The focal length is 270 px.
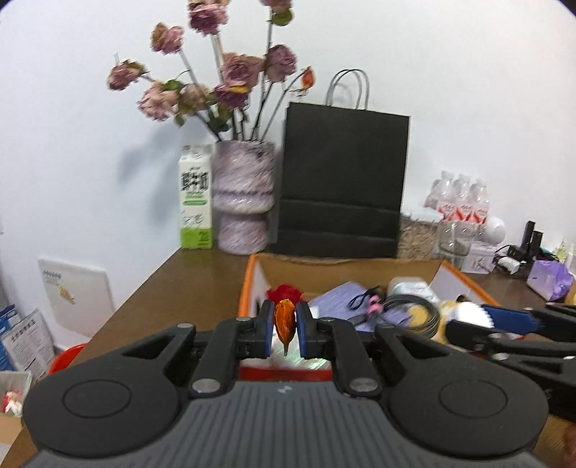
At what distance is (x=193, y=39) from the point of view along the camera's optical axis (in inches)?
20.43

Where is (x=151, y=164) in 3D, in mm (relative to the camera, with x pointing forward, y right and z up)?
(634, -359, 204)

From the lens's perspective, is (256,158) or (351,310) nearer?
(351,310)

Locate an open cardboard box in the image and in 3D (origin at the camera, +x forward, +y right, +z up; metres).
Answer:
[248,284], at (0.308, -0.043, -0.050)

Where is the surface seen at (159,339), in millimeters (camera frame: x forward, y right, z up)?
(82, -44, -34)

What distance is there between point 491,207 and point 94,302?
4.444ft

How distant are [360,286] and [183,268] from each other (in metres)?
0.33

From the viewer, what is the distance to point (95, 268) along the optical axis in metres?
0.75

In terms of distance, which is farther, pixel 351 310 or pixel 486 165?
pixel 486 165

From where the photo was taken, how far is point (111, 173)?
64.5 cm

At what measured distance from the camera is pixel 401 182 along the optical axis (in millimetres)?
500

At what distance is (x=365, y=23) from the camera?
0.48 meters

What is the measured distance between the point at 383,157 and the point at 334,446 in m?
0.53

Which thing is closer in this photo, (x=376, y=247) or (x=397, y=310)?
(x=397, y=310)

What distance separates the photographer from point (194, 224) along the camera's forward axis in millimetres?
574

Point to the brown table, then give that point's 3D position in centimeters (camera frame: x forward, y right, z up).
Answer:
(172, 288), at (42.1, -19.0, -8.0)

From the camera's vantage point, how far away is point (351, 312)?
0.33m

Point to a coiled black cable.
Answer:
[413,306]

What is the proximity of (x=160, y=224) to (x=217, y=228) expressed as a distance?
0.20 m

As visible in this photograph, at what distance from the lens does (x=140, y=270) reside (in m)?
0.73

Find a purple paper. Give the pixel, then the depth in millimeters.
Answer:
[342, 302], 359 millimeters
